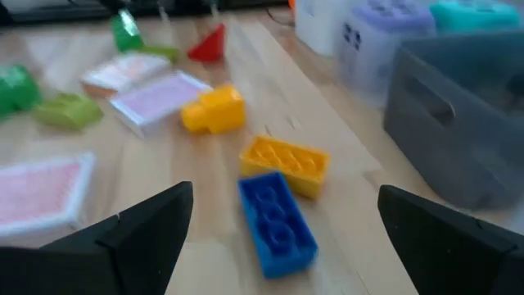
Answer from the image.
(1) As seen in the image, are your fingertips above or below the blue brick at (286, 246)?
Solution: above
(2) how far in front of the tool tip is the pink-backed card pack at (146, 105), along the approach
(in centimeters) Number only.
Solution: 17.4
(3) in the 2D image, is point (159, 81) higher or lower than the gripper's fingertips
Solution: higher
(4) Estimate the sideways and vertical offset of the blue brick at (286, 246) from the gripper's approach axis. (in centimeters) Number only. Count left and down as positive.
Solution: -0.3, 4.7
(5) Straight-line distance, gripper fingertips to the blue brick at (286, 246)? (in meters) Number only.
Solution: 0.053
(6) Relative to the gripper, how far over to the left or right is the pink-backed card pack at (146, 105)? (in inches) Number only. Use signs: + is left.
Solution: 5.1
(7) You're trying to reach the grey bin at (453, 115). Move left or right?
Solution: right
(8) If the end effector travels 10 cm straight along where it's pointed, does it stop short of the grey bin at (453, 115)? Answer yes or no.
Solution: no
